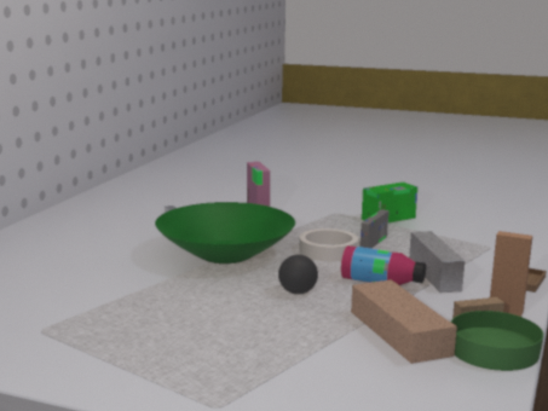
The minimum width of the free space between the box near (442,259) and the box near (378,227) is 72 millimetres.
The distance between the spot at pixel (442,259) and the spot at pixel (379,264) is 88 millimetres.
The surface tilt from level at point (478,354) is 88 degrees.
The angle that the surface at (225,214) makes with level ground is 41 degrees.
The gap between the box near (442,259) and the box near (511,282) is 57 millimetres.
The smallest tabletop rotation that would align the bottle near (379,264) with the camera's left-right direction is 22 degrees.
